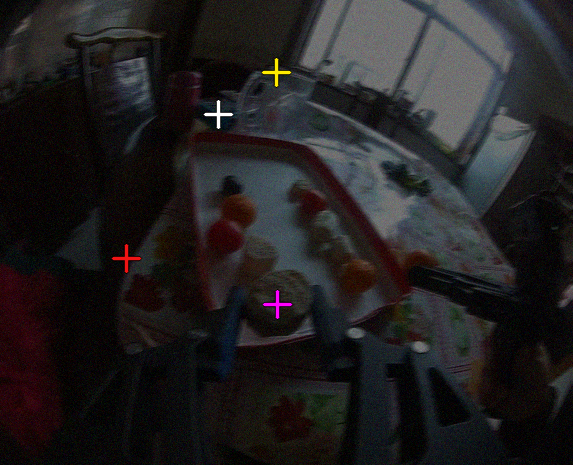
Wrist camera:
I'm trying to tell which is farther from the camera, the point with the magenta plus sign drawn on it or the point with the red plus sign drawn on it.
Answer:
point with the red plus sign drawn on it
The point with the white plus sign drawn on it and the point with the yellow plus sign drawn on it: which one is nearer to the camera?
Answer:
point with the yellow plus sign drawn on it
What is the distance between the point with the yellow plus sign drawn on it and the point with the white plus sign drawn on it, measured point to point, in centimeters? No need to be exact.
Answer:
14
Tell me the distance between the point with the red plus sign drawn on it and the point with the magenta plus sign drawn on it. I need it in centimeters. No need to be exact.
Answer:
18
